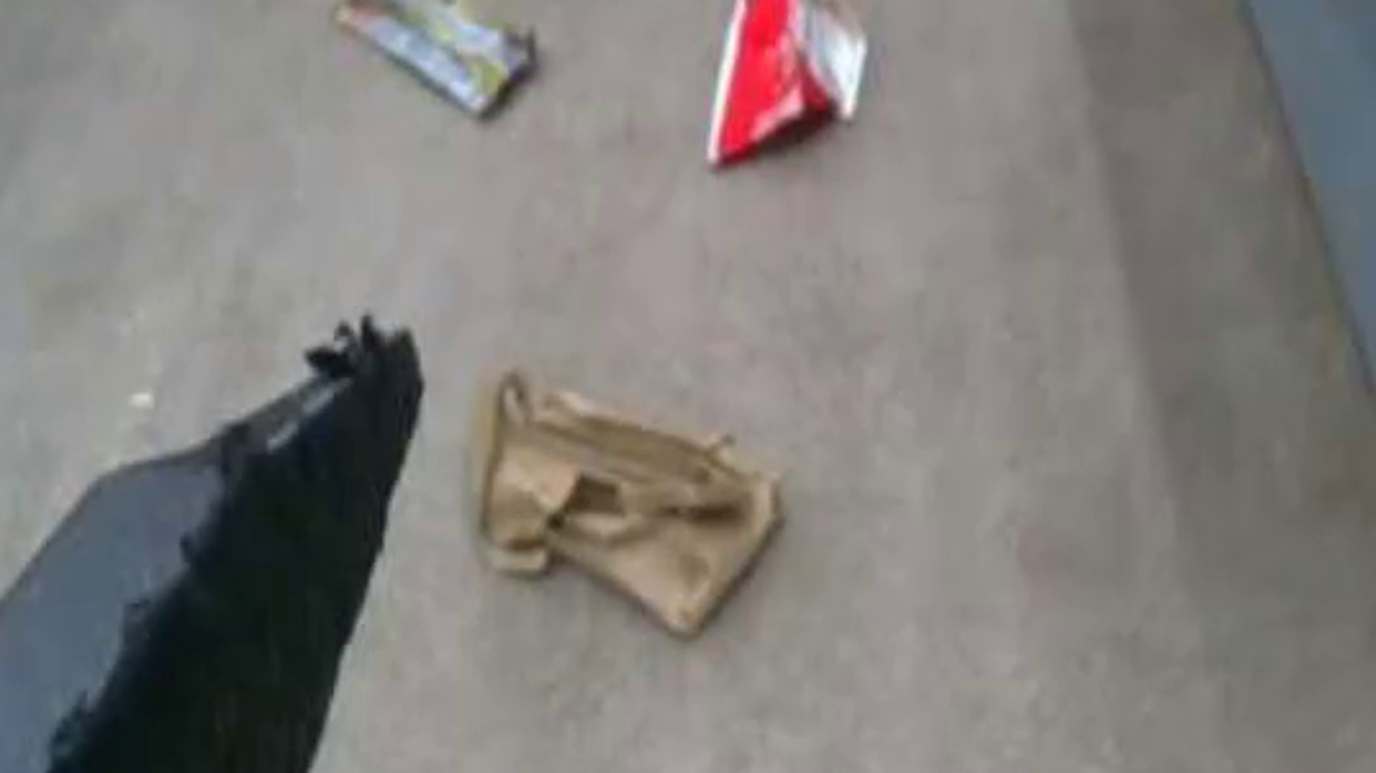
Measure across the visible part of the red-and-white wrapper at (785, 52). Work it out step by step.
Physical size ≈ 10.9 cm
Endpoints: (716, 79), (860, 24)
Apparent size = √((860 - 716)² + (79 - 24)²) = 154 px
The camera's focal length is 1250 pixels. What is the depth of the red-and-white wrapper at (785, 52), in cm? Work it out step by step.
Distance = focal length × physical size / apparent size = 1250 × 10.9 / 154 = 88.5 cm
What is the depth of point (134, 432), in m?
0.743
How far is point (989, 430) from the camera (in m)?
0.685
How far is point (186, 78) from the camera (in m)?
0.970
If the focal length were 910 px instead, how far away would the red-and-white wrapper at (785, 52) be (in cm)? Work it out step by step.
Distance = focal length × physical size / apparent size = 910 × 10.9 / 154 = 64.4 cm
